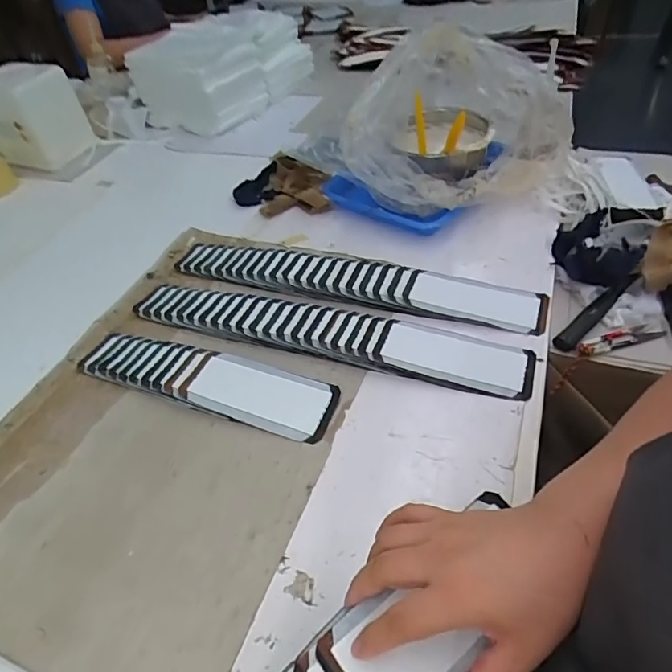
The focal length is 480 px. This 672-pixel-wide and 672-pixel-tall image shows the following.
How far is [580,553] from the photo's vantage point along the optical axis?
0.260m

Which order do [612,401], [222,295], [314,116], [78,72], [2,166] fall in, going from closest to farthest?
[612,401] → [222,295] → [2,166] → [314,116] → [78,72]

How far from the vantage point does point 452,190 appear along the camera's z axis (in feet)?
2.198

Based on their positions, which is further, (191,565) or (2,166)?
(2,166)

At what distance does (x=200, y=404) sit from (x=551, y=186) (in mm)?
591

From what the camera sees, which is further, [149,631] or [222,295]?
[222,295]

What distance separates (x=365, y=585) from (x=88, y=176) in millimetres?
936

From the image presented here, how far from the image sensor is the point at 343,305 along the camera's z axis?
2.003ft

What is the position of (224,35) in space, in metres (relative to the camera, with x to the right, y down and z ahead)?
(-0.266, -0.717, 1.145)

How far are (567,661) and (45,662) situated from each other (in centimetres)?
36.3

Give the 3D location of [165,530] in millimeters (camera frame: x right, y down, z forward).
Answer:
(-152, 173, 429)

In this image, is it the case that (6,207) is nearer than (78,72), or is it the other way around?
(6,207)

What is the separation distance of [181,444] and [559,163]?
0.655 metres

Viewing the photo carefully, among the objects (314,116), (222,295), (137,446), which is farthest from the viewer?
(314,116)

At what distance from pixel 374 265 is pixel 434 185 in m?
0.153

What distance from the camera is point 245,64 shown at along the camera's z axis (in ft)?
3.629

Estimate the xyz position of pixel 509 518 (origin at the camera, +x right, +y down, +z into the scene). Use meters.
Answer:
(0.105, 0.110, 0.291)

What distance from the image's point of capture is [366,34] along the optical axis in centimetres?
129.3

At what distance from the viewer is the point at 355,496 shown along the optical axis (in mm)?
429

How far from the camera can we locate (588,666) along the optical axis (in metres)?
0.242

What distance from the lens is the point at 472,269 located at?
635 mm

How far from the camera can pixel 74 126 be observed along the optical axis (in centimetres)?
102.3

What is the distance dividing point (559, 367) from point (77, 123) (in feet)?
3.488
